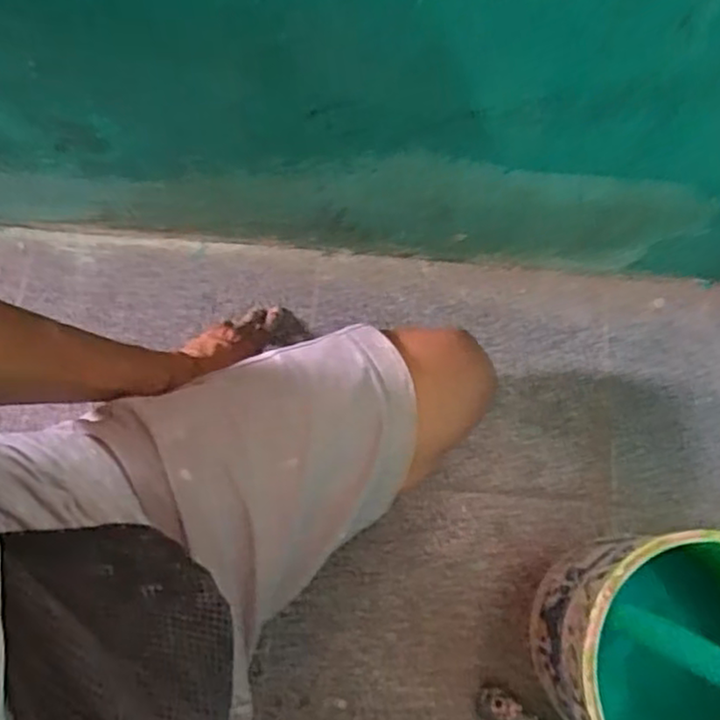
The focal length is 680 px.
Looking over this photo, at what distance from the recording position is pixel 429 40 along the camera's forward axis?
401mm

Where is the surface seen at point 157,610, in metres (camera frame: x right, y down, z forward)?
(-0.104, 0.127, 0.371)

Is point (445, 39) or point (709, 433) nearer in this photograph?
point (445, 39)

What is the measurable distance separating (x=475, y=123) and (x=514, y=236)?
0.20 metres

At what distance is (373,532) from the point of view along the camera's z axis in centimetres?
65.9

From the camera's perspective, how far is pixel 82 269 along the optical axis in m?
0.73

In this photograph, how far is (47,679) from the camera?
0.32 m

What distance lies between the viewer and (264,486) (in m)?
0.47

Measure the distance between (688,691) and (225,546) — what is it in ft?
1.30

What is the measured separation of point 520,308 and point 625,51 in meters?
0.35

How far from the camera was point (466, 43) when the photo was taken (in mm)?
397

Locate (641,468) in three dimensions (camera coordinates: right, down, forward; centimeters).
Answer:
(28.0, 10.3, 67.6)

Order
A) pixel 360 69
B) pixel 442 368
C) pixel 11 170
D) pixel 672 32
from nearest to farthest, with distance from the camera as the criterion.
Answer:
pixel 672 32 → pixel 360 69 → pixel 442 368 → pixel 11 170

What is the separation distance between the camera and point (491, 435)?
2.239ft

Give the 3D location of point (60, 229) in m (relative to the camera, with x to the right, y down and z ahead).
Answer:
(-0.323, -0.145, 0.738)

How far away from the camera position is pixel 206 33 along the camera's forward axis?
0.42m

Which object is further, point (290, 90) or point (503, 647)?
point (503, 647)

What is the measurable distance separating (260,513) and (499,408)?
1.007 feet

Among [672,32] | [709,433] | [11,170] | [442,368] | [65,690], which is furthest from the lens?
[709,433]

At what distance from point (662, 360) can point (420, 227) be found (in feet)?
0.95

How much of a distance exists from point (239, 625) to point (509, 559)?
29.1 centimetres

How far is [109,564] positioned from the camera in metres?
0.38

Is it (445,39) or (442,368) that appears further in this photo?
(442,368)
